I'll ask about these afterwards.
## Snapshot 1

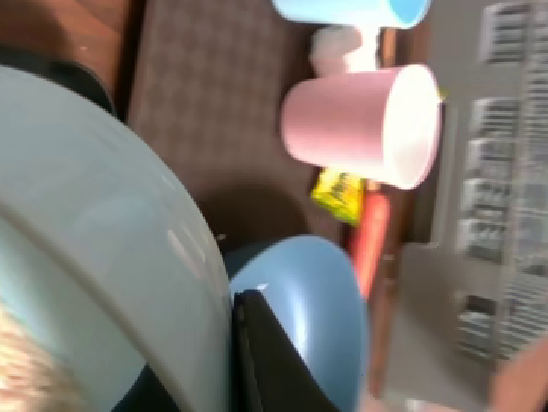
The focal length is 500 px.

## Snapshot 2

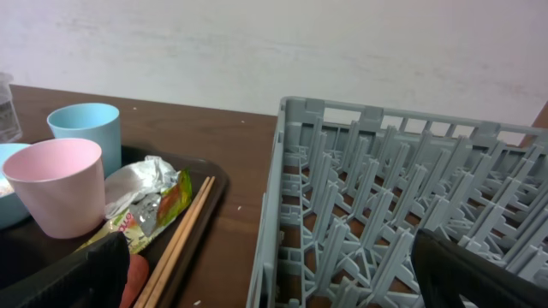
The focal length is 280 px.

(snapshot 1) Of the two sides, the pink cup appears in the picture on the right.
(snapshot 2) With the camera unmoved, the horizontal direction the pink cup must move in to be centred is right.
